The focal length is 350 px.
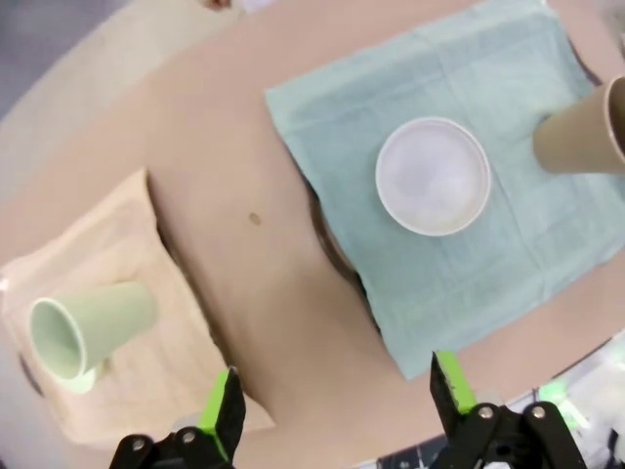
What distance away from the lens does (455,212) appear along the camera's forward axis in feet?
1.131

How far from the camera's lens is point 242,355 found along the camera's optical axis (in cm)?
41.4

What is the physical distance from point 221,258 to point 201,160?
11.5 cm

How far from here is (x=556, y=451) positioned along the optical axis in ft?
0.217

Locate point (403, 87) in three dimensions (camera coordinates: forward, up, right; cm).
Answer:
(35.2, 16.8, 10.6)

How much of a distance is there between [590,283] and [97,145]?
663 millimetres

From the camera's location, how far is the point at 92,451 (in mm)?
433

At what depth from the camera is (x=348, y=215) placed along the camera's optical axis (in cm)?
38.2

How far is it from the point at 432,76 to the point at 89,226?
438 mm

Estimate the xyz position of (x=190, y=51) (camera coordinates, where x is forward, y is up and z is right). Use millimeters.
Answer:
(372, 231, -140)

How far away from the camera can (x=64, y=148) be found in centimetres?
38.3

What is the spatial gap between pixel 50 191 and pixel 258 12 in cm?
35.7

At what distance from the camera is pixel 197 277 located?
403 millimetres

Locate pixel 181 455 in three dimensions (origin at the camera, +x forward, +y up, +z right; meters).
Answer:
(0.082, -0.060, -0.035)

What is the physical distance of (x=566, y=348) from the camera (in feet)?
1.220

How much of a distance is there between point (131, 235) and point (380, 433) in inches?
16.17

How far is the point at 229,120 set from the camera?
1.258 ft

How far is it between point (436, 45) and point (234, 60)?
233 mm
